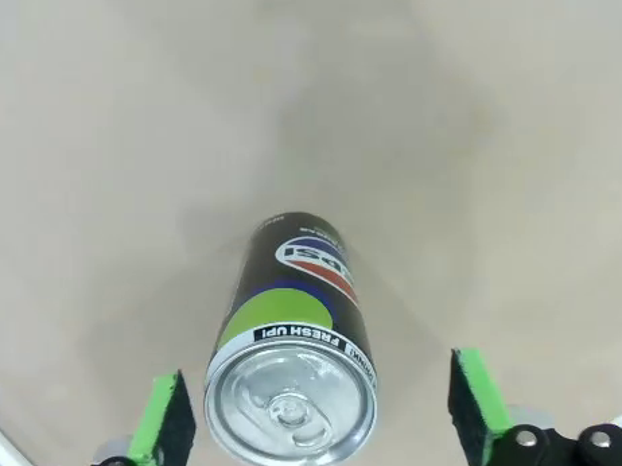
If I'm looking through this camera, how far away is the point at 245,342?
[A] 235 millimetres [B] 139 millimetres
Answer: B
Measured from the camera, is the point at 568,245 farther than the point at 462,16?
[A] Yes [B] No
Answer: A
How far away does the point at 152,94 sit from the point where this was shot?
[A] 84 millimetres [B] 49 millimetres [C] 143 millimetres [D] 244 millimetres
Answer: D
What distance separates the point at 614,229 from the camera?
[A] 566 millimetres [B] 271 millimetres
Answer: B
